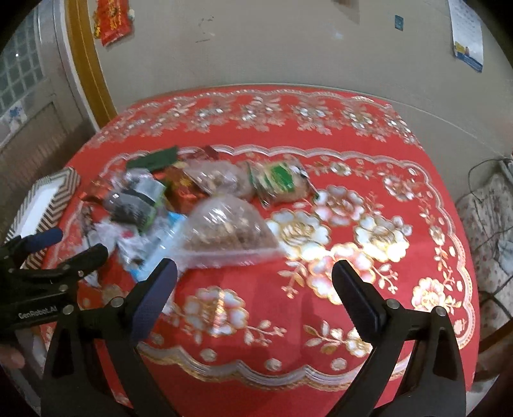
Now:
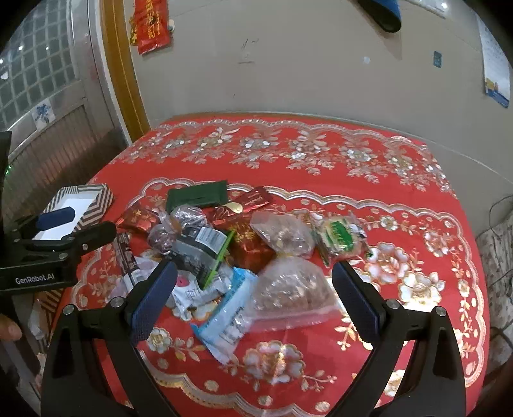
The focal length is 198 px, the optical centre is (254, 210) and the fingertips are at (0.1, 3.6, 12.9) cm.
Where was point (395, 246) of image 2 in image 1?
[347, 189]
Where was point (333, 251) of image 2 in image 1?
[272, 192]
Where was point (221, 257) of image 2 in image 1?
[159, 205]
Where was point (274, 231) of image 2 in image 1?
[206, 175]
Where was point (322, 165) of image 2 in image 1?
[271, 123]
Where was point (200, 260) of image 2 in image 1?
[139, 208]
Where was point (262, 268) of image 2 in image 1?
[192, 209]
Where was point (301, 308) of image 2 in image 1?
[234, 246]
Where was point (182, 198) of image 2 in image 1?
[137, 166]
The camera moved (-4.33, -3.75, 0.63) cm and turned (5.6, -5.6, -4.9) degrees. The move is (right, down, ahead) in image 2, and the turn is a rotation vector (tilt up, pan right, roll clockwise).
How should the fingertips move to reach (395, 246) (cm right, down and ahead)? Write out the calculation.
Same point in image 1: (347, 189)
Lens distortion: too large to triangulate
Depth by eye ~ 19.5 cm
Right of the camera ~ 17.4 cm
Down from the camera ~ 4.5 cm
Offset = (right, down, depth) - fingertips = (17.4, 4.5, 19.5) - (0.1, 3.6, 12.9) = (17.3, 0.9, 6.6) cm
Between the fingers? no
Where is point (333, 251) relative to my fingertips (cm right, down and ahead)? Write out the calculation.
Same point in image 1: (272, 192)
Lens distortion: too large to triangulate
Depth by eye ~ 18.1 cm
Right of the camera ~ 7.8 cm
Down from the camera ~ 4.0 cm
Offset = (right, down, depth) - fingertips = (7.8, 4.0, 18.1) - (0.1, 3.6, 12.9) = (7.7, 0.4, 5.2) cm
Between the fingers? no
